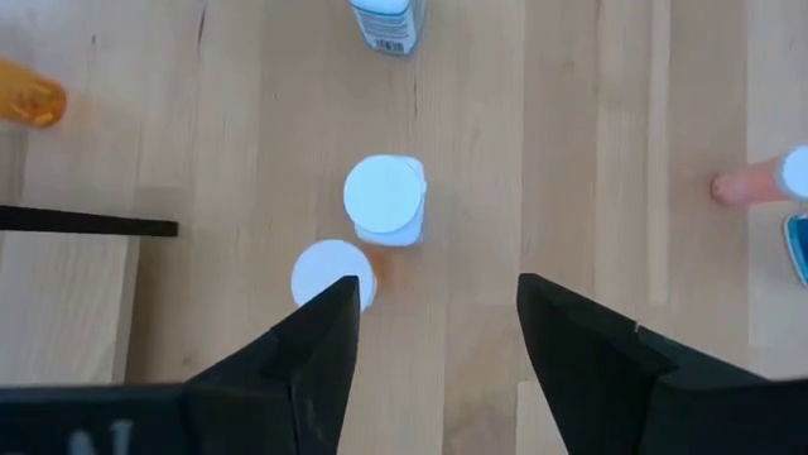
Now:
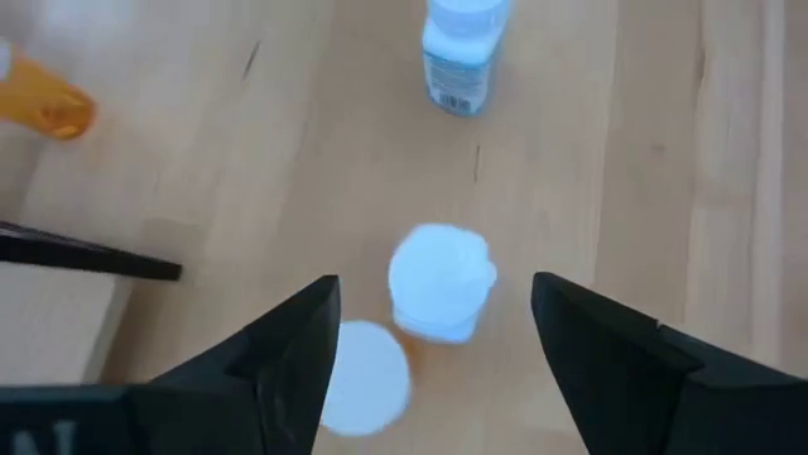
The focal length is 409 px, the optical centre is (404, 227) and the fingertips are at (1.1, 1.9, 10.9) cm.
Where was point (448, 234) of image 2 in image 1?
[386, 160]
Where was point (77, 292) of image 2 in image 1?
[98, 254]
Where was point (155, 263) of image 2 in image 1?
[155, 223]
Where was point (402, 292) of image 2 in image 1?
[355, 211]
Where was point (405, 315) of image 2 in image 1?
[364, 230]
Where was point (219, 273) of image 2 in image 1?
[210, 225]
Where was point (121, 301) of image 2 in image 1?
[134, 259]
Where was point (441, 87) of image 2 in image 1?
[374, 34]
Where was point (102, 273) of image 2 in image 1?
[115, 236]
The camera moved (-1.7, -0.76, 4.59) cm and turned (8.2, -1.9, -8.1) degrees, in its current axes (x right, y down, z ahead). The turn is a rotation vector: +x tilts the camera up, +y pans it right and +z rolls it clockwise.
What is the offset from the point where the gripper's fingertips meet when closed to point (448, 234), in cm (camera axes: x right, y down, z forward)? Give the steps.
Same point in image 1: (386, 160)
Lens distortion: small
Without the rotation = (386, 160) rotated by (-8.2, 1.9, 8.1) degrees = (405, 218)
Parallax in x = 405 - 448 = -43 px
Pixels from centre = 405 - 404 = 1 px
Depth = (focal length * move right - pixels from centre * move ahead) / parallax = (409 * (-1.7) - 1 * 4.59) / (-43) = (-695.3 - 4.59) / (-43) = -699.89 / (-43) = 16.3 cm
Right of the camera = (x - centre x) * depth / focal length = (448 - 404) * 16.3 / 409 = 1.8 cm
Down from the camera = (y - centre y) * depth / focal length = (234 - 227) * 16.3 / 409 = 0.3 cm
Offset = (right, down, depth) - fingertips = (1.8, 0.3, 16.3) - (1.1, 1.9, 10.9) = (0.7, -1.6, 5.4) cm
If I closed now, would that point be between the fingertips? no
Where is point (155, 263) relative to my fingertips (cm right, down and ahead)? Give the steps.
Same point in image 1: (155, 223)
Lens distortion: small, but the parallax is too slight for a reliable depth
Depth by eye: about 23.5 cm
Right of the camera = (x - centre x) * depth / focal length = (155 - 404) * 23.5 / 409 = -14.3 cm
Down from the camera = (y - centre y) * depth / focal length = (263 - 227) * 23.5 / 409 = 2.1 cm
Offset = (right, down, depth) - fingertips = (-14.3, 2.1, 23.5) - (1.1, 1.9, 10.9) = (-15.4, 0.2, 12.6) cm
If I closed now, would that point be between the fingertips? no
